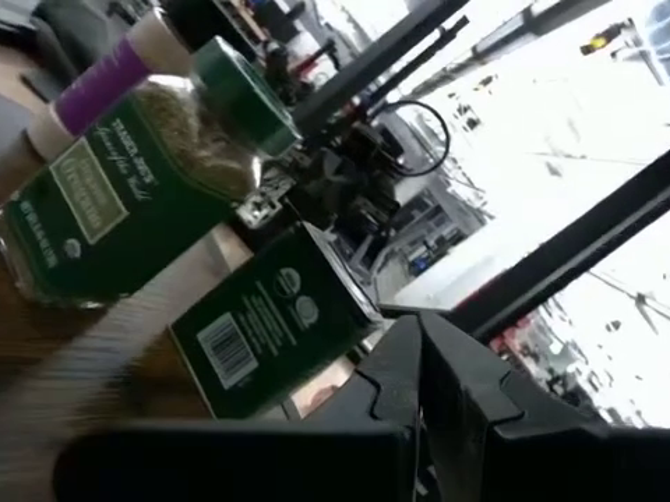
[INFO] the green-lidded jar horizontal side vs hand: Left.
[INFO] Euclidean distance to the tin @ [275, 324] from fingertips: 10.0 centimeters.
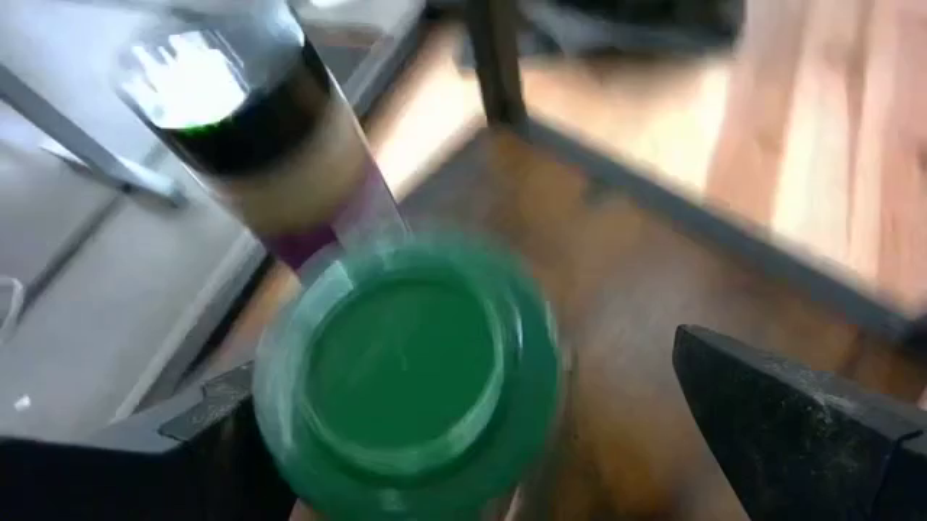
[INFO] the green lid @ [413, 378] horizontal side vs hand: Left.
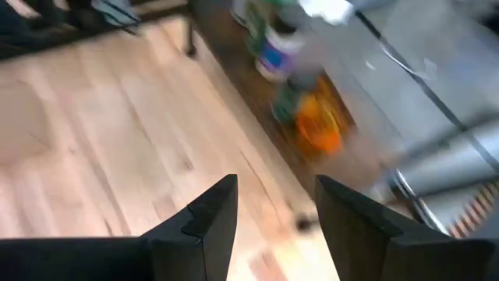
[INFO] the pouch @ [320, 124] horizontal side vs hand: Right.
